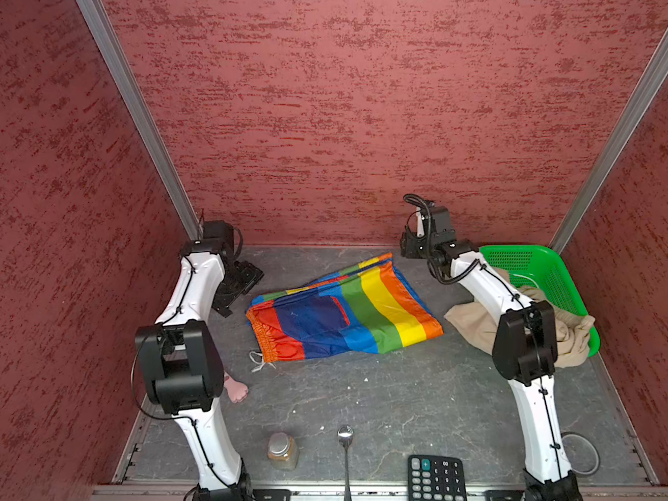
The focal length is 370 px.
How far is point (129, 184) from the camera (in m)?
0.889
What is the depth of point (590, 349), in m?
0.879
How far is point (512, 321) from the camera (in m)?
0.601
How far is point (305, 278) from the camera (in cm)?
116.0
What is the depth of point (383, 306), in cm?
106.5
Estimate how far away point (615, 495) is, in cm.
78.8
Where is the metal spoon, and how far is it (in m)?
(346, 434), 0.844 m
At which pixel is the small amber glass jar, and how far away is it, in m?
(283, 451), 0.723 m
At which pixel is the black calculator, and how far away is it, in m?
(438, 494), 0.755 m
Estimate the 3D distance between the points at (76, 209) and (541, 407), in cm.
94.5
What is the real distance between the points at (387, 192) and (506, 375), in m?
0.647
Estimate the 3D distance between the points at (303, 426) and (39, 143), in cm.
75.0
